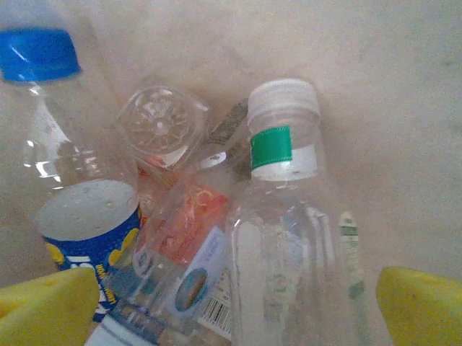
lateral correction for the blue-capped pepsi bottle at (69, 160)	left
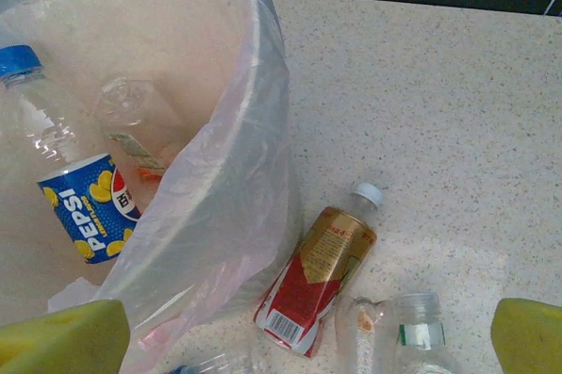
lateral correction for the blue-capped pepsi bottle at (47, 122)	left
